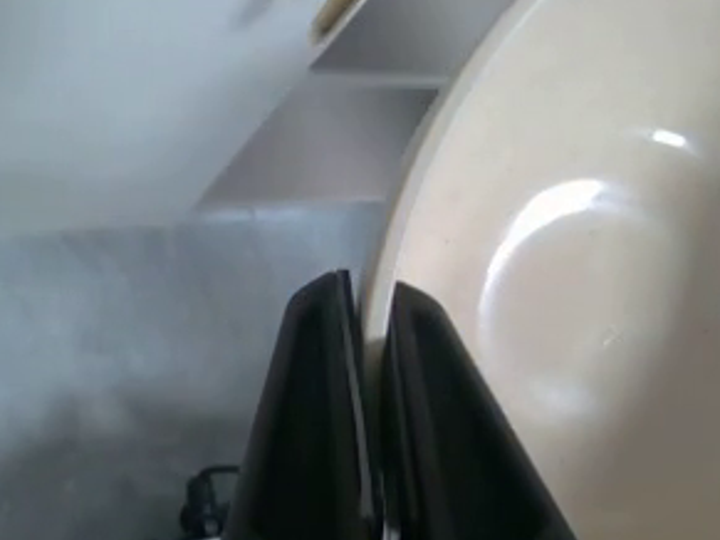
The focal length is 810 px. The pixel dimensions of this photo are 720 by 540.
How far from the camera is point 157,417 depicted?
85.8 centimetres

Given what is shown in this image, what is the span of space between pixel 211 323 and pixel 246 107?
41.4 cm

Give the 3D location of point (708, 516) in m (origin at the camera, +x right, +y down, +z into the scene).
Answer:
(0.074, 0.053, 0.173)

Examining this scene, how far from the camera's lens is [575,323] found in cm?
17.7

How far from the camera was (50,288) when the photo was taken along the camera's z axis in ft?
2.749

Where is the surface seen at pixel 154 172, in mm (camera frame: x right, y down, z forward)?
(-164, -77, 638)

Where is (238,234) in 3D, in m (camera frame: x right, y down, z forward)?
(-0.144, -0.041, 0.945)

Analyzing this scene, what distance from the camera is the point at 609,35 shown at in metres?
0.148

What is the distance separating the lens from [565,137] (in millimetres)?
163

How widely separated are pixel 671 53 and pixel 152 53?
13.22 inches

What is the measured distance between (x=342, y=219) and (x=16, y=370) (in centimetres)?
42.4

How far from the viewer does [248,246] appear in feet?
3.109

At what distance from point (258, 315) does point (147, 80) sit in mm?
496

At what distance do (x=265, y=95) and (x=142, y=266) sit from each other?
0.415 m

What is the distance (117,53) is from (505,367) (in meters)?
0.330

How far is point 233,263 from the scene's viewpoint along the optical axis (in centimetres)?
93.4

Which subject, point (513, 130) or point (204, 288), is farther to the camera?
point (204, 288)

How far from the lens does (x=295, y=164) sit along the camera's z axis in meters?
0.840

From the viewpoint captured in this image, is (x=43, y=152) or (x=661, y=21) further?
(x=43, y=152)

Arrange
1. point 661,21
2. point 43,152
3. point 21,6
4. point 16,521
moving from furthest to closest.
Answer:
1. point 16,521
2. point 43,152
3. point 21,6
4. point 661,21

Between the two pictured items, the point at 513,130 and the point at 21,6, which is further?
the point at 21,6

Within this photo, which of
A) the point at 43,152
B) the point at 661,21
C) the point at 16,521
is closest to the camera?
the point at 661,21

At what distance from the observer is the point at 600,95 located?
15.9 cm
